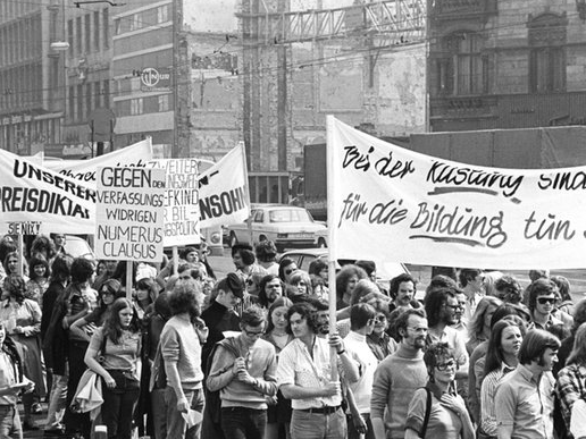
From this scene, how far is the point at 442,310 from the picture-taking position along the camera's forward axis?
10.1 meters

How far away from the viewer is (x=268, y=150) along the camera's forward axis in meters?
68.7

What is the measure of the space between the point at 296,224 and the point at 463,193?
33.5 meters

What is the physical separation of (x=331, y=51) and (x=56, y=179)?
53040 millimetres

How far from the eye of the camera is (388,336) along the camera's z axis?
10698 mm

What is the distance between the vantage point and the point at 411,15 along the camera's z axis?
5856 cm

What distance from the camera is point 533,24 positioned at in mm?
51350

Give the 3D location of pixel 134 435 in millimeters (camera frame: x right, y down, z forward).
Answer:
(-1227, 1672, 12175)

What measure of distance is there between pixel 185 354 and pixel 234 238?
34095 millimetres

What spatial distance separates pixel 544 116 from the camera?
51186mm

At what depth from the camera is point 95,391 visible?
11610 mm

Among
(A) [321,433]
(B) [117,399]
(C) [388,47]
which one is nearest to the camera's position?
(A) [321,433]

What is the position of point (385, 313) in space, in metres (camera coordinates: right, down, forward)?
(0.65, 0.66, 11.02)

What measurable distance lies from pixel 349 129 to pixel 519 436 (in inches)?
103

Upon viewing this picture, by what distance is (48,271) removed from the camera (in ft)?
54.0

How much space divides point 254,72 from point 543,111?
2025cm

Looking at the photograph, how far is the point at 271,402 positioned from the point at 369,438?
758 millimetres

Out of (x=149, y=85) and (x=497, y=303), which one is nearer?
(x=497, y=303)

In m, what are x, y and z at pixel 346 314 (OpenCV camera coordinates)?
(0.40, 0.71, 11.60)

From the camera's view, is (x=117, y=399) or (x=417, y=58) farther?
(x=417, y=58)

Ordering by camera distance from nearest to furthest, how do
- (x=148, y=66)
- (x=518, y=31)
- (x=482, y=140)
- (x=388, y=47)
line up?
(x=482, y=140) → (x=518, y=31) → (x=388, y=47) → (x=148, y=66)

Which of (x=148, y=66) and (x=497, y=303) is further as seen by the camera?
(x=148, y=66)

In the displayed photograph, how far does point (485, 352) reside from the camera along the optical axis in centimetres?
962
